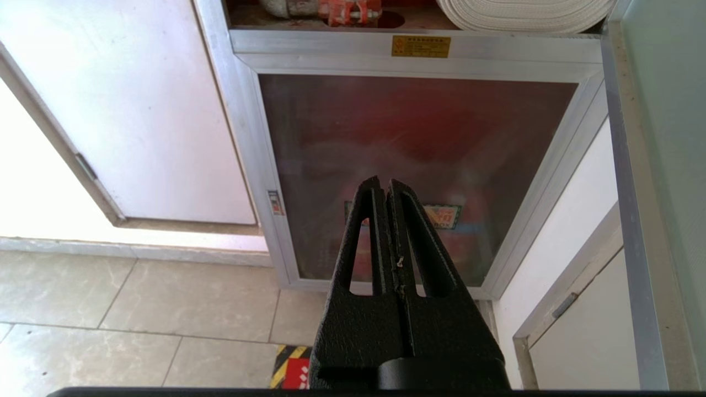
<question>Kindly provide the distance between point (283,301) and point (413,59).
[A] 416.0 centimetres [B] 162.6 centimetres [C] 260.1 centimetres [D] 101.7 centimetres</question>
<answer>D</answer>
<question>Which is farther from the spot the photo was taken from, point (504,119) or point (595,39)?
[A] point (504,119) [B] point (595,39)</question>
<answer>A</answer>
<question>Is point (283,301) at a shallower depth than point (565,103)?
[A] No [B] Yes</question>
<answer>A</answer>
<question>depth of point (296,128)
[A] 20.6 centimetres [B] 38.4 centimetres [C] 11.1 centimetres [D] 71.6 centimetres</question>
<answer>D</answer>
<question>What's the distance from my viewpoint to point (122,185)?
[A] 119.1 centimetres [B] 207.5 centimetres</question>
<answer>A</answer>
